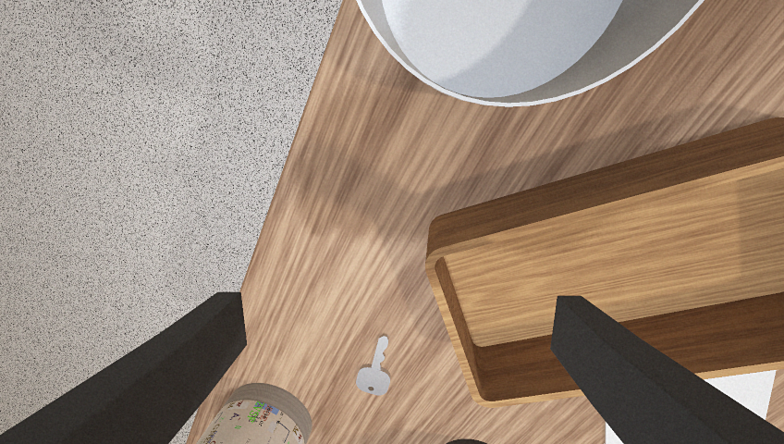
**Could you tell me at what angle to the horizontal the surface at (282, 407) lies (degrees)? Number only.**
89

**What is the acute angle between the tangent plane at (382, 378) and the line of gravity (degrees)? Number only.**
89

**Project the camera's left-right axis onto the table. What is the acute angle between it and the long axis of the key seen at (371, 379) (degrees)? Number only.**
77

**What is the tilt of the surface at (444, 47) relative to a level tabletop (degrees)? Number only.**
0

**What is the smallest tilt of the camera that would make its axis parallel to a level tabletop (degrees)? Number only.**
68

